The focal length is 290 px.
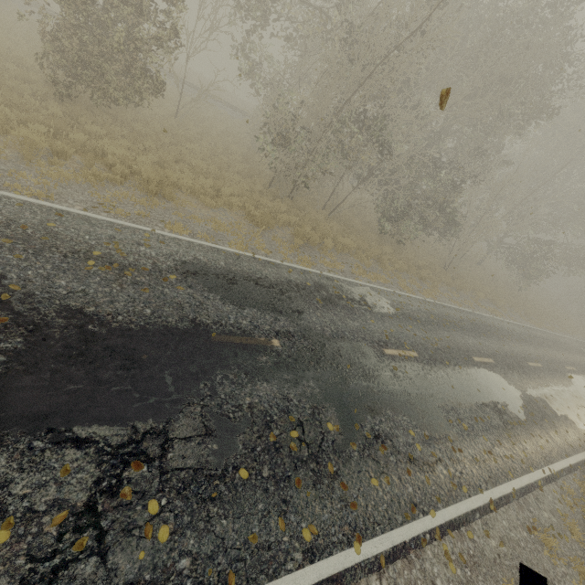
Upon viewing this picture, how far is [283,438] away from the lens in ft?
15.6

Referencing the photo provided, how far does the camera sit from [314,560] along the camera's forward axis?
3764 mm

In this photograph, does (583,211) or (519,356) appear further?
(583,211)

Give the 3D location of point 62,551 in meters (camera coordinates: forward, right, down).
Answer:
(2.80, -2.20, 2.48)

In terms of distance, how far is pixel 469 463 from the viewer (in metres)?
6.52

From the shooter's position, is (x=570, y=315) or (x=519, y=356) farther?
(x=570, y=315)

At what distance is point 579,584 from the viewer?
5.70 metres

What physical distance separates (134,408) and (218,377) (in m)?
1.33

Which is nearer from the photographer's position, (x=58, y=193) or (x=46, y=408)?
(x=46, y=408)

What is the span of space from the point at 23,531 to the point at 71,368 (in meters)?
1.79

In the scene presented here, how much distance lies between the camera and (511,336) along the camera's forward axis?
618 inches

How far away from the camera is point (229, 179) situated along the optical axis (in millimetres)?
13062

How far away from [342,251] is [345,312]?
18.2 feet

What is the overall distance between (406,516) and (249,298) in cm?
515

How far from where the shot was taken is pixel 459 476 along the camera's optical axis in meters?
6.09

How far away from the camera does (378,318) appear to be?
9688mm

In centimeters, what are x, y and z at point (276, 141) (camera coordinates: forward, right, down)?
(1358, -74, -702)

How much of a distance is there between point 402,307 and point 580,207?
22337 millimetres

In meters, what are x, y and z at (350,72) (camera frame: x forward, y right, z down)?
(12.52, 2.48, -9.41)

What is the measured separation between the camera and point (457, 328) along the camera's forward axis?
1261cm

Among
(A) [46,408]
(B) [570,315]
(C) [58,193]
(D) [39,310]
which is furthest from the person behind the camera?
(B) [570,315]

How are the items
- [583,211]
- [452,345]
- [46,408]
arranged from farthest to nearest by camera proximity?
[583,211] → [452,345] → [46,408]
